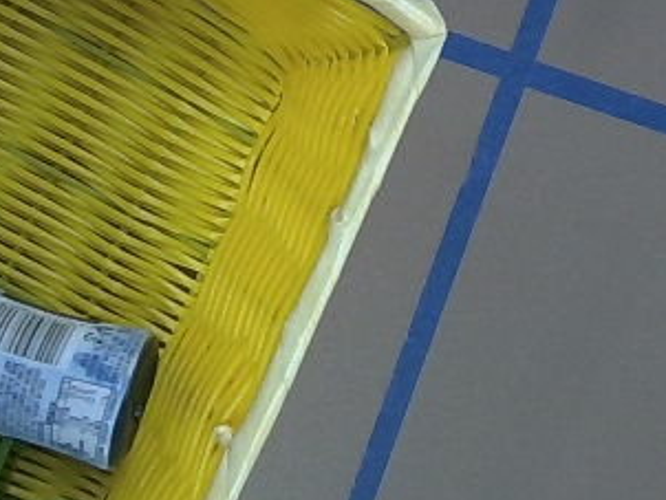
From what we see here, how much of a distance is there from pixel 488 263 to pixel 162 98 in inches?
5.35

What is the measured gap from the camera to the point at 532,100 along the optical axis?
0.38m

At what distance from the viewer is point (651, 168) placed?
384 mm

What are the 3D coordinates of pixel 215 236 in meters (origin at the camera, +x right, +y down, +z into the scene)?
(-0.043, -0.005, 0.368)

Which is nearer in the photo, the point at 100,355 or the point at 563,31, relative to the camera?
the point at 100,355

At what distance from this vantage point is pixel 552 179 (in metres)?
0.38

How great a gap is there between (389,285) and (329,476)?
0.260ft

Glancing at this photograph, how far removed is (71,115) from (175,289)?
0.237ft

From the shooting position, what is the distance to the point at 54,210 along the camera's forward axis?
14.46 inches

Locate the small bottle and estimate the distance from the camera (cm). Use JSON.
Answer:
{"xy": [25, 373], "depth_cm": 32.9}

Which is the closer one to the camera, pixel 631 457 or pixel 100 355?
pixel 100 355

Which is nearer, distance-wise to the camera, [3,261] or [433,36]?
[433,36]

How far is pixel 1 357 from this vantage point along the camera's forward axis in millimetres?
329

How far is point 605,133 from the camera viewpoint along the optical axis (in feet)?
1.25

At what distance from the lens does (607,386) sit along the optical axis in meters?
0.40

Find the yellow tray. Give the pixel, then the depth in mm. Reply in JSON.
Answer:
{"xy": [334, 232], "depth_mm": 308}

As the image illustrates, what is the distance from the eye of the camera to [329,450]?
1.295ft

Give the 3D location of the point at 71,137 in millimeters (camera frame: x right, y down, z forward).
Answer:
(-93, -40, 364)

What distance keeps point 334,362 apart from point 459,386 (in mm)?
50
